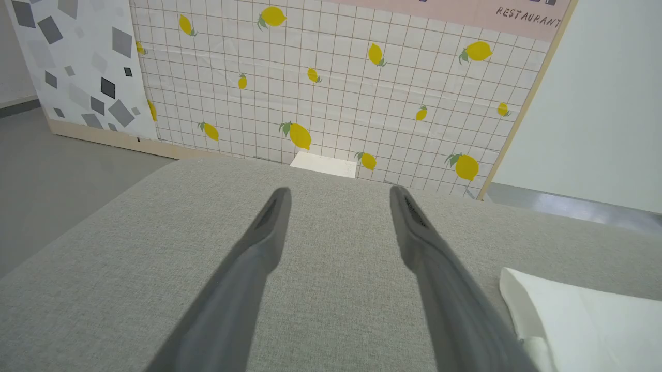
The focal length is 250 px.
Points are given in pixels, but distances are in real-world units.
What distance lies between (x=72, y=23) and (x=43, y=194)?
596 millimetres

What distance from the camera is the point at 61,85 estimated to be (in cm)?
96.0

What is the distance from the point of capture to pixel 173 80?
2.907ft

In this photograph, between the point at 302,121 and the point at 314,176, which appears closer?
the point at 314,176

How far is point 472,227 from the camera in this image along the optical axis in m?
0.329

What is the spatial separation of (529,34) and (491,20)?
0.115 metres

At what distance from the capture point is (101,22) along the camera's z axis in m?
0.808

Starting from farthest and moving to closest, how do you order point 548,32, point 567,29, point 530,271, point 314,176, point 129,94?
point 129,94 > point 567,29 > point 548,32 > point 314,176 > point 530,271

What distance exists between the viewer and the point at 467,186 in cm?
92.2

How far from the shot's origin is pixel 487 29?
0.680 metres

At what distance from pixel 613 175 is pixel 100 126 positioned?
2154 millimetres

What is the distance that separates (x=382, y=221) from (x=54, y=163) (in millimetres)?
1329

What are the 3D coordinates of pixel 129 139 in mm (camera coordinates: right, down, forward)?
(-842, -159, 1053)

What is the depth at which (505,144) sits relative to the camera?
82.4cm

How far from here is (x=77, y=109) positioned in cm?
101.1

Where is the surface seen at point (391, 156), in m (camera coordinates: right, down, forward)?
(0.221, -0.074, 0.908)

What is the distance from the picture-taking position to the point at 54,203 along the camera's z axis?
0.793m

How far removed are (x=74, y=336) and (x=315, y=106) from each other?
0.787 meters

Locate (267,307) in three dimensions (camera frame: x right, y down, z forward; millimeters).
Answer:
(-51, 107, 207)

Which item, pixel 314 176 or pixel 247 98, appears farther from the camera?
pixel 247 98

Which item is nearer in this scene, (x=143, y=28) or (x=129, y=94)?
(x=143, y=28)

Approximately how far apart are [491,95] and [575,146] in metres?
0.536

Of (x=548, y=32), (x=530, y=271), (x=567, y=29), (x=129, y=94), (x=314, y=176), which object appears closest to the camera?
(x=530, y=271)
